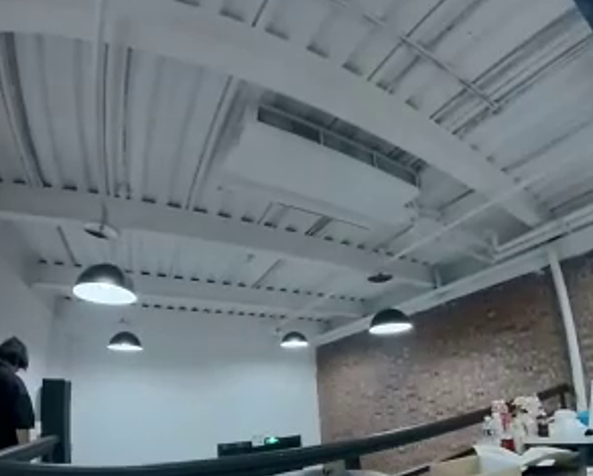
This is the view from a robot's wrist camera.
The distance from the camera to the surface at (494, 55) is 165.9 centimeters.
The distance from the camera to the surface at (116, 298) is 232.3 centimeters.
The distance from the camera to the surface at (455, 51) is 168.7 centimeters.
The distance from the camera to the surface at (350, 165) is 218.3 centimeters.
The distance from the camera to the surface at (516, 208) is 261.7 centimeters.
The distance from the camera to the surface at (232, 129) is 228.0 centimeters.
